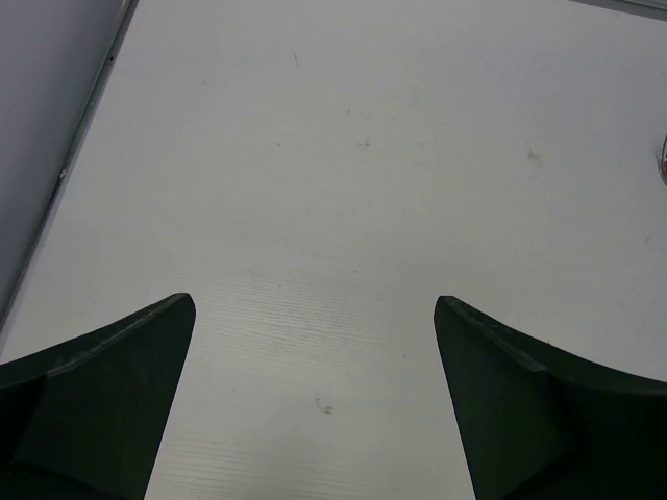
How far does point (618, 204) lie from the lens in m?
0.440

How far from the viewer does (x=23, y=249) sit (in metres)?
0.375

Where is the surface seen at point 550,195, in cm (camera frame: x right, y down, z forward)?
(23.9, -6.6, 43.5)

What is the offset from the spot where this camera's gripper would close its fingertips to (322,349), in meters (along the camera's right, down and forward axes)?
(-0.001, 0.067, 0.218)

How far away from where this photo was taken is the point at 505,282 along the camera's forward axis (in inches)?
15.84

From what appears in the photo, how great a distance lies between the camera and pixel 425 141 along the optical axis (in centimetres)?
43.9

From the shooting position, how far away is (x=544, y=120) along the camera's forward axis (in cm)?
46.2

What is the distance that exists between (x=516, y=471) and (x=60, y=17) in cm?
51.7

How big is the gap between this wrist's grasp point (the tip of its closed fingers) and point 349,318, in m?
0.233

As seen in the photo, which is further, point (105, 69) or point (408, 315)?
point (105, 69)

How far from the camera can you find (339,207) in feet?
1.337

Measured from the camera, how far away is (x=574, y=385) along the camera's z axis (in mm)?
67

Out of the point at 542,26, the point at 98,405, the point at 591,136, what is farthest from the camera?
the point at 542,26

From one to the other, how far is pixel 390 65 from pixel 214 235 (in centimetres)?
27.7

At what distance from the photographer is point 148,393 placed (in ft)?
0.369

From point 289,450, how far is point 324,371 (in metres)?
0.071

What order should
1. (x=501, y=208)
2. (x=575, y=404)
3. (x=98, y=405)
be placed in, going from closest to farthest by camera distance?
1. (x=575, y=404)
2. (x=98, y=405)
3. (x=501, y=208)

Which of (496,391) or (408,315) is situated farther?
(408,315)

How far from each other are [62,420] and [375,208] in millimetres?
357

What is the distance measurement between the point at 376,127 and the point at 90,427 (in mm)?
407

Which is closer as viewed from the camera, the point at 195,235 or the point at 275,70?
the point at 195,235

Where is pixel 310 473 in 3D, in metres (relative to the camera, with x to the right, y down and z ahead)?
(-0.016, 0.181, 0.338)

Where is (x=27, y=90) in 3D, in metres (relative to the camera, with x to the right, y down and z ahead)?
(-0.276, -0.153, 0.369)

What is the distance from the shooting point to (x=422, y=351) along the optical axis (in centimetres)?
37.6

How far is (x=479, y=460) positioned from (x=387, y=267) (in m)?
0.293

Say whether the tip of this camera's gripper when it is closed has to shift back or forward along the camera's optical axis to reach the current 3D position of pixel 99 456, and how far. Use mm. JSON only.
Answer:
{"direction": "back", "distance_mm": 60}

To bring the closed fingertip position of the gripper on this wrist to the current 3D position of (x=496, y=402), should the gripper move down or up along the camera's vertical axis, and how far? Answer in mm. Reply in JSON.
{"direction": "down", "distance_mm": 18}
